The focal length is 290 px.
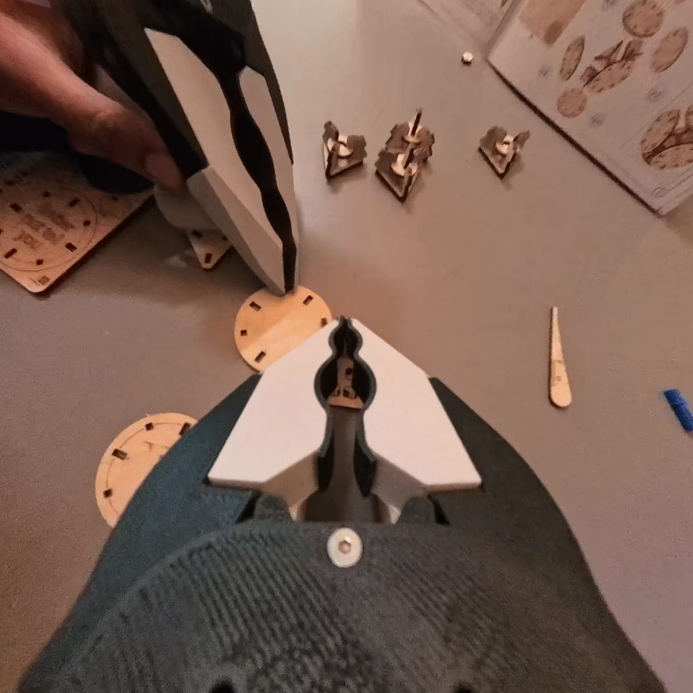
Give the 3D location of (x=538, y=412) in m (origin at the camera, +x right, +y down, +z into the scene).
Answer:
(0.106, 0.037, 0.161)

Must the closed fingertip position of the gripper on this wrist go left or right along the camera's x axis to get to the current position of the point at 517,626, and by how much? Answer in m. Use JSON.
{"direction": "right", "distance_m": 0.024}

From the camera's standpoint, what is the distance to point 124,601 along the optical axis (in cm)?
4.4

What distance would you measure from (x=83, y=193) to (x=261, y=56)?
124 mm

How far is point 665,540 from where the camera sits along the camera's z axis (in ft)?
0.484

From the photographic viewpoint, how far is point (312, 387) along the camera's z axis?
0.090 meters

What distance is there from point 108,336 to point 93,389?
1.08 inches

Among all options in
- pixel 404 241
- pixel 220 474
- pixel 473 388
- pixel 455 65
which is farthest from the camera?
pixel 455 65

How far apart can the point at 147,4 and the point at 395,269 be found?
14.2 cm

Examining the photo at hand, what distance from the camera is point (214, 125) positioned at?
11.5 cm

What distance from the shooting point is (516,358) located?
0.552 ft

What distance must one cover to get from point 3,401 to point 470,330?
0.238 metres

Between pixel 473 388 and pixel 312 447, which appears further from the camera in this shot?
pixel 473 388

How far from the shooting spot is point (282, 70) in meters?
0.213

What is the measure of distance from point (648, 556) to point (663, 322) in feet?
0.448

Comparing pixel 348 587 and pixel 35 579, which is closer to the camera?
pixel 348 587

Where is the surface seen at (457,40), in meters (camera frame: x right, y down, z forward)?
(0.093, -0.255, 0.243)

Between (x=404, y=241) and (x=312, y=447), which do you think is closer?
(x=312, y=447)

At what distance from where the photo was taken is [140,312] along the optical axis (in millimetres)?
154

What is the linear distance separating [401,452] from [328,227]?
0.151m

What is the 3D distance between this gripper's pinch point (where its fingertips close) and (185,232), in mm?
109

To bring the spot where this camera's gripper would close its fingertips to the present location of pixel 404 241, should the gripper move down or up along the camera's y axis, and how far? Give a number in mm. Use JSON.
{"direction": "up", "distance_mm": 52}

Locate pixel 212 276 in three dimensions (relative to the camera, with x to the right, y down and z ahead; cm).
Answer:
(-7.6, -3.9, 16.4)

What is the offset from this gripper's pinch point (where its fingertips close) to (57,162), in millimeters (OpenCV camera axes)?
(-169, -93, 18)

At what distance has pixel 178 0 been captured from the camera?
102 millimetres

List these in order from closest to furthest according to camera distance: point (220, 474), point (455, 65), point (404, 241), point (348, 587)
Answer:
point (348, 587) < point (220, 474) < point (404, 241) < point (455, 65)

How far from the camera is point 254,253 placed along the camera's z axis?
13.8 cm
